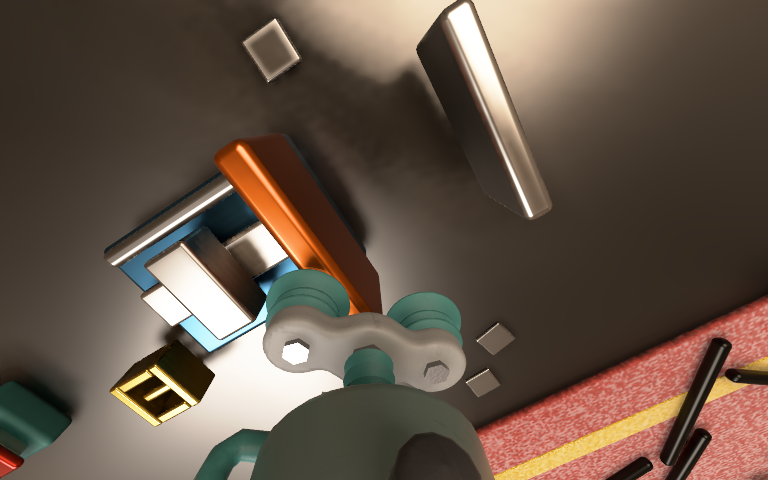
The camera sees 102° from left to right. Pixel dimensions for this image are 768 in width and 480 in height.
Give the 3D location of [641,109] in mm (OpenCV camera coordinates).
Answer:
(175, -89, 211)

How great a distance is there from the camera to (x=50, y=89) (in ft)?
0.609

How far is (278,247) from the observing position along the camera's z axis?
193mm

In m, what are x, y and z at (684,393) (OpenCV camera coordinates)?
(0.290, 0.148, 0.300)

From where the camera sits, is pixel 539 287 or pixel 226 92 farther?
pixel 539 287

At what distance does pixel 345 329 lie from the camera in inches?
3.98

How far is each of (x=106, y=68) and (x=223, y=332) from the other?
6.71 inches

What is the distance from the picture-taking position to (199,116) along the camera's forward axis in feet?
0.643

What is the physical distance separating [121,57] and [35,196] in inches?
4.46

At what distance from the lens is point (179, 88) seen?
0.622ft

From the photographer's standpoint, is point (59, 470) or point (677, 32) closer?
point (677, 32)

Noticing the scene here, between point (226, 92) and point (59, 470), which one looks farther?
point (59, 470)

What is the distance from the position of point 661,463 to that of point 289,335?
46.2 centimetres

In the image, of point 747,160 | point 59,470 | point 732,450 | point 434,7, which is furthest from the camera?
point 732,450

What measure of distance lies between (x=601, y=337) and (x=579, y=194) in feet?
0.467

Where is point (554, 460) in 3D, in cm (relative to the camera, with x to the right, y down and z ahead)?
(17.7, 22.9, 32.4)

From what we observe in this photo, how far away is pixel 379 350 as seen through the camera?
9.9cm

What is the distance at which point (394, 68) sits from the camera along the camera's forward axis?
19.3 centimetres

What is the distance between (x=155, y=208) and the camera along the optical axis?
215 millimetres

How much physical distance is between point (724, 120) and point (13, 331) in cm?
55.0

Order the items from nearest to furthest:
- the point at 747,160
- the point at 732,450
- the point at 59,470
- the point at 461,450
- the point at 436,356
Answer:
the point at 461,450, the point at 436,356, the point at 747,160, the point at 59,470, the point at 732,450

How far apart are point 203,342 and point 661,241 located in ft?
1.189

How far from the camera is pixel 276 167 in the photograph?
0.116 meters
